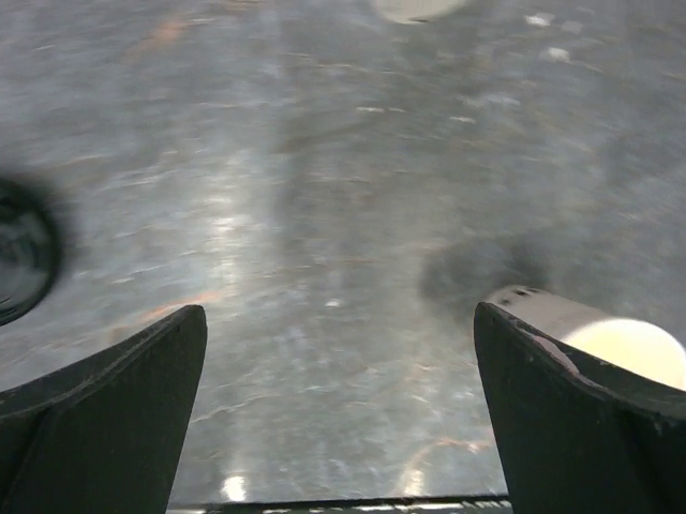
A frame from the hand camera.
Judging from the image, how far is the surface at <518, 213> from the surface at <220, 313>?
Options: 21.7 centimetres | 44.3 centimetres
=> 21.7 centimetres
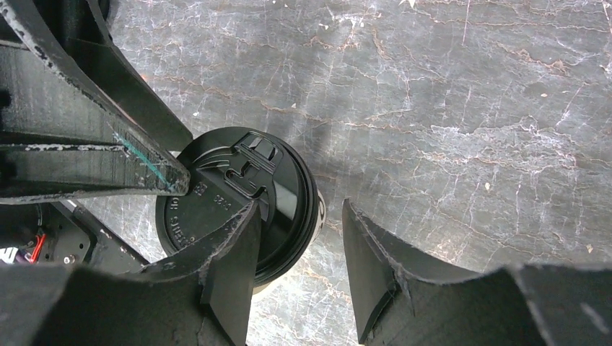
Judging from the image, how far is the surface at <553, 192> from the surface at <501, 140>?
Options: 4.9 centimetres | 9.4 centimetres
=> 4.9 centimetres
